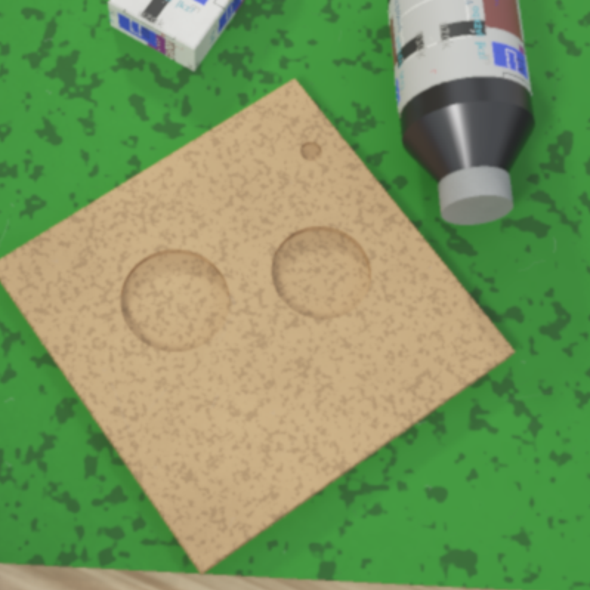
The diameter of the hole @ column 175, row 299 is 5 cm.
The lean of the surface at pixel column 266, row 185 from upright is 90°.
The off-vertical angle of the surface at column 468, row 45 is 82°.
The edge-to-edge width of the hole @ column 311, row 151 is 1 cm.
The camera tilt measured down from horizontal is 69°.
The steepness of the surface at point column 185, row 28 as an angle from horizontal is 0°.
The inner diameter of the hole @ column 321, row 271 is 4 cm.
